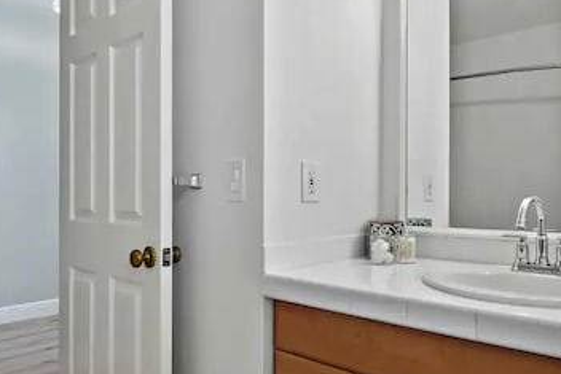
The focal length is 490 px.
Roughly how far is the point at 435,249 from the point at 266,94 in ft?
2.52

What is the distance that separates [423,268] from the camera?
1432mm

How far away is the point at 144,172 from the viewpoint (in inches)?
61.4

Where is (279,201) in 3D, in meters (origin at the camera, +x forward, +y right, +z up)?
(1.43, 0.00, -0.04)

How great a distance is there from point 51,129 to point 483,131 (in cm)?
403

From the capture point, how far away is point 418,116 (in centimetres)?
171

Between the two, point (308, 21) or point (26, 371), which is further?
point (26, 371)

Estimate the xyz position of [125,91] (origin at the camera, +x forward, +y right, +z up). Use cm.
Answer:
(167, -49, 31)

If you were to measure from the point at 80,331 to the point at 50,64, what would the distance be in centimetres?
334

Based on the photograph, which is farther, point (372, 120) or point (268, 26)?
point (372, 120)

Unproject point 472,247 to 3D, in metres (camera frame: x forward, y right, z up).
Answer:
(1.52, 0.63, -0.20)

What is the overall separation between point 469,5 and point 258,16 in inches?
29.4

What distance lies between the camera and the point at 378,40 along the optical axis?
178 cm

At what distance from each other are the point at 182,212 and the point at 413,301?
94 cm

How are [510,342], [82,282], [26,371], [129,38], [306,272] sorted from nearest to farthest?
[510,342]
[306,272]
[129,38]
[82,282]
[26,371]

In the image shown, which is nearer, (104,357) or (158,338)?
(158,338)

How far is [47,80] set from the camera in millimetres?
4576

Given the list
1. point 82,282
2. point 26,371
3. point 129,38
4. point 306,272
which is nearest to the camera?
point 306,272

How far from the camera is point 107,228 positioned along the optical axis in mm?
1748

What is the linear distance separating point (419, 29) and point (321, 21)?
40 cm

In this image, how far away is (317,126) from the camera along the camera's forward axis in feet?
5.08

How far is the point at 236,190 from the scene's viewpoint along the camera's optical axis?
1.48m

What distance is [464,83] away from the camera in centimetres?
162
